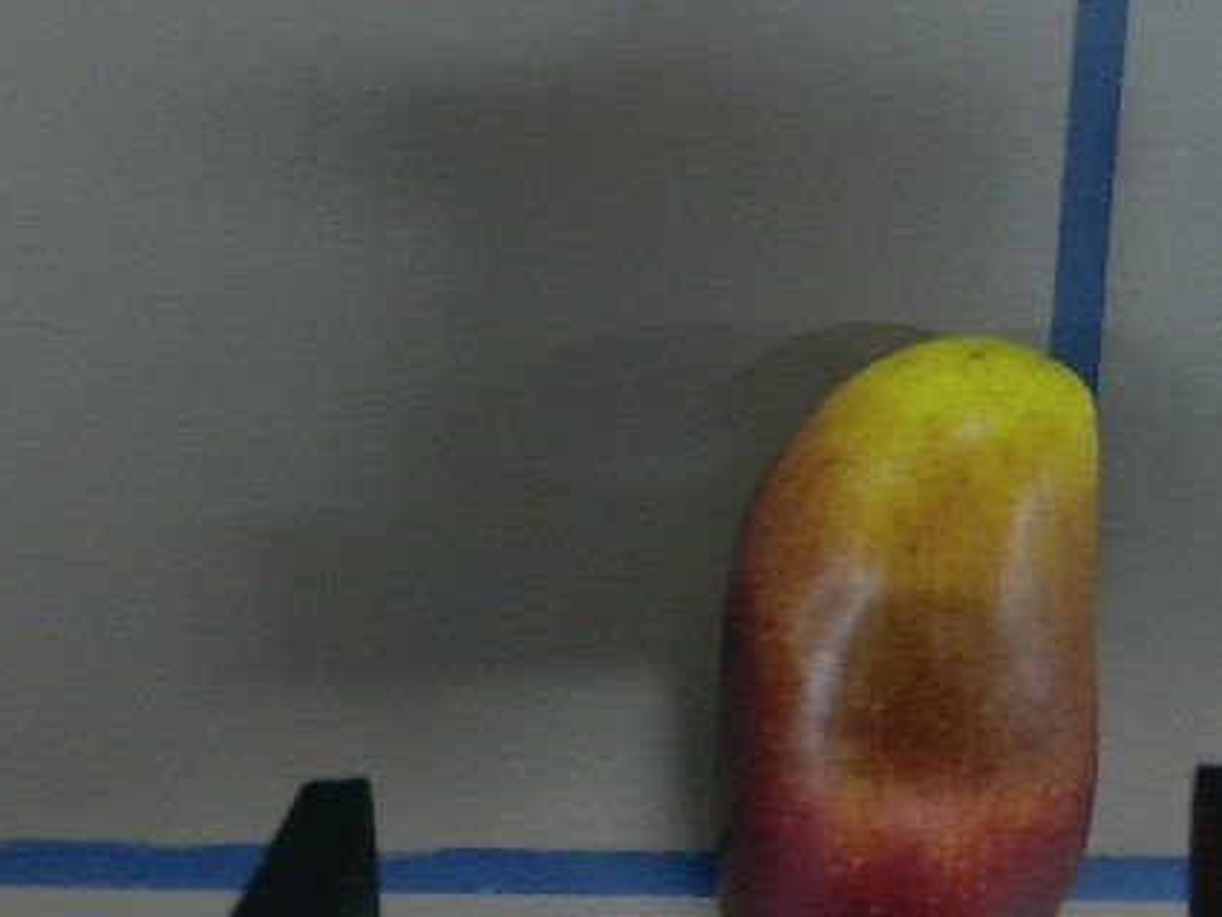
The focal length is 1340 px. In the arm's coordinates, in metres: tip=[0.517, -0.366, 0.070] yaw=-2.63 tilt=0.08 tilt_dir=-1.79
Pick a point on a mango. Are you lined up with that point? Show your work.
Mango: pixel (909, 650)
Where the gripper would land: (723, 624)
Error right in the picture ~ 0.029 m
Error up in the picture ~ 0.000 m
Picture right, in the arm's axes = (cos(yaw), sin(yaw)) = (cos(-2.63), sin(-2.63)) = (-0.872, -0.490)
Picture up, in the arm's axes = (-sin(yaw), cos(yaw)) = (0.490, -0.872)
Move = error right * picture right + error up * picture up = 0.029 * (-0.872, -0.490) + 0.000 * (0.490, -0.872) = (-0.025, -0.014) m
Target = tip + move = (0.517, -0.366) + (-0.025, -0.014) = (0.492, -0.380) m
Distance to move = sqrt((-0.025)**2 + (-0.014)**2) = 0.029 m
Lined up (within 0.02 m)? 0.029 >= 0.02, so no
